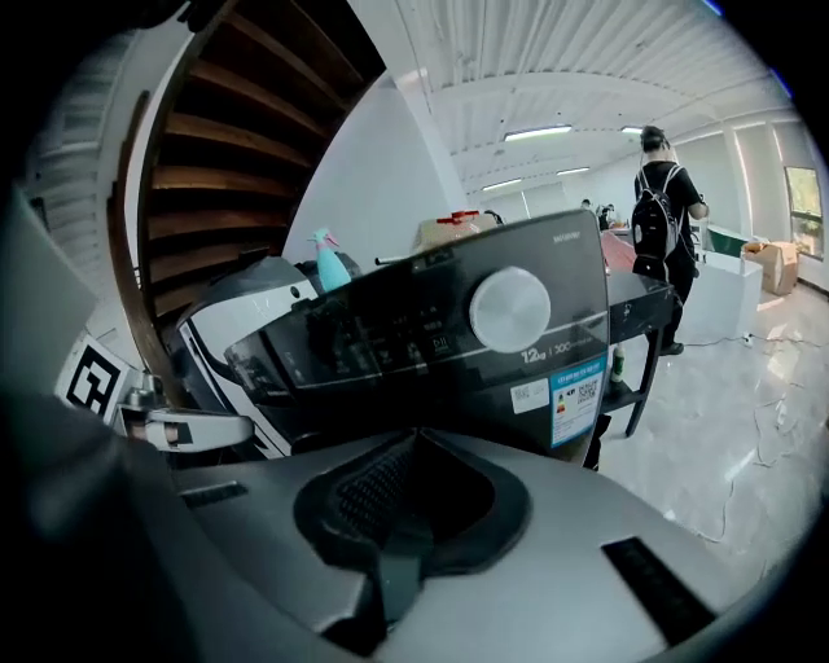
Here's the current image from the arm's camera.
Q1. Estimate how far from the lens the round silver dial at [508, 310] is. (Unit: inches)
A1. The camera is 5.5 inches from the round silver dial at [508, 310].

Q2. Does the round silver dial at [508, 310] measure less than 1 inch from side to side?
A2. No.

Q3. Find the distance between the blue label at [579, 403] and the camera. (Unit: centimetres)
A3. Looks like 17.4 centimetres.

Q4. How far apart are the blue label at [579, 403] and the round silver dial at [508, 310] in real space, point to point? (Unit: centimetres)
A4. Just about 15.1 centimetres.

